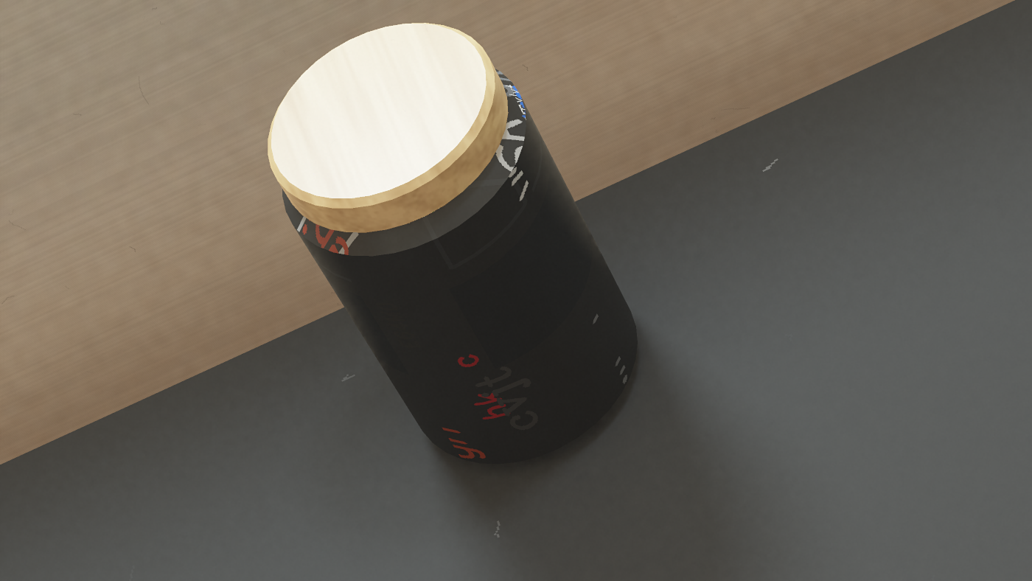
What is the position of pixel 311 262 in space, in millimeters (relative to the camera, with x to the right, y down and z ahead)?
(-78, -11, 1087)

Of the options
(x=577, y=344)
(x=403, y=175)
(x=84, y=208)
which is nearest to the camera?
(x=403, y=175)

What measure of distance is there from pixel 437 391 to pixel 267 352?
0.12 meters

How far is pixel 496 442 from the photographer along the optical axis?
887 millimetres

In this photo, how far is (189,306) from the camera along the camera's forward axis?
42.77 inches

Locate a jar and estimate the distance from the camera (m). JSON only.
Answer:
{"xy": [453, 242], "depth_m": 0.820}

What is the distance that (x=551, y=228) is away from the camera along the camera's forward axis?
84.7 cm

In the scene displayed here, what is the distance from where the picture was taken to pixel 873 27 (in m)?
1.08

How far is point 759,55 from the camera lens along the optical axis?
1.07m

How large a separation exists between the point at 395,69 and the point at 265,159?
21.6 centimetres

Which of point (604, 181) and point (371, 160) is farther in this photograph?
point (604, 181)

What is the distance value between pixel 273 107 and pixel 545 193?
21.4 cm

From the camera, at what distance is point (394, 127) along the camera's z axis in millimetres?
822

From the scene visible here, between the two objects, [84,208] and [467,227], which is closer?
[467,227]

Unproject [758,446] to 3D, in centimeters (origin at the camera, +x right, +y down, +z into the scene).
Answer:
(7.4, 4.8, 87.3)

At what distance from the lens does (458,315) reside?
841mm

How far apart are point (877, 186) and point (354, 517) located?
200 mm

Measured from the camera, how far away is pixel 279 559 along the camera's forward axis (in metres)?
0.91
